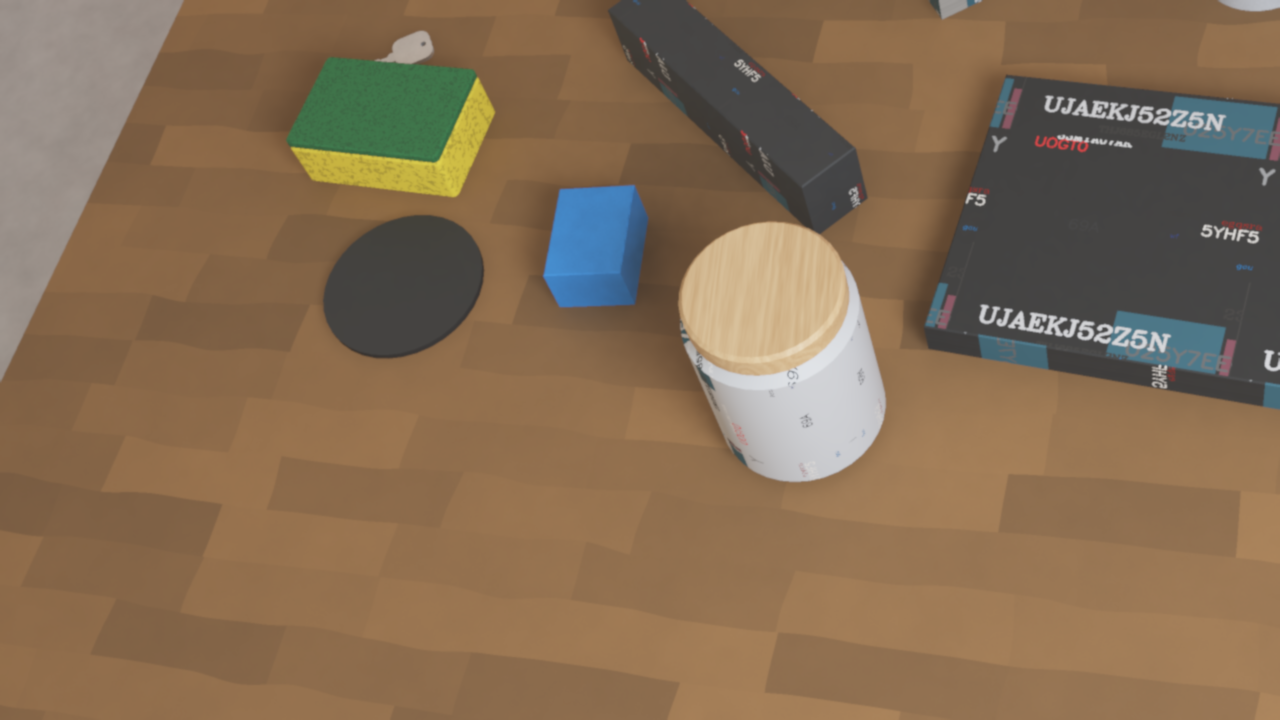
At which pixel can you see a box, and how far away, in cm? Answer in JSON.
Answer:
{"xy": [743, 109], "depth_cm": 94.5}

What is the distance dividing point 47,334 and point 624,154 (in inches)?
14.68

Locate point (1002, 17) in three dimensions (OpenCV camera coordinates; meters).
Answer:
(0.210, -0.198, 0.993)

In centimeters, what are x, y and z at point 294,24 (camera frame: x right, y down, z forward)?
(-23.1, -22.4, 114.6)

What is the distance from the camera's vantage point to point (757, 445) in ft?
2.75

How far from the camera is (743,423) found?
32.37 inches

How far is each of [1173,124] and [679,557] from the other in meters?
0.34

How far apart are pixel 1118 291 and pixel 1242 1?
212 mm

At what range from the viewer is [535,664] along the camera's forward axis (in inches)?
33.50

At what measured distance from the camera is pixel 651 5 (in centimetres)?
100.5

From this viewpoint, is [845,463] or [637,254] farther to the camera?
[637,254]

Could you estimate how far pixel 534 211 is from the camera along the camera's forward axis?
3.301ft

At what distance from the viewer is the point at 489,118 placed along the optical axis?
1.05 meters

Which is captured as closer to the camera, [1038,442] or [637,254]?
[1038,442]

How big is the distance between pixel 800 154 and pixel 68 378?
0.46 metres

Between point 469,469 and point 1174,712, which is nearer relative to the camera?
point 1174,712

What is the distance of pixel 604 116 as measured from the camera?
40.61 inches

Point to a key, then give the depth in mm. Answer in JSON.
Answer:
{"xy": [411, 49], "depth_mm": 1100}

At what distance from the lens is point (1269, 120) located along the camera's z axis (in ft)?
2.90
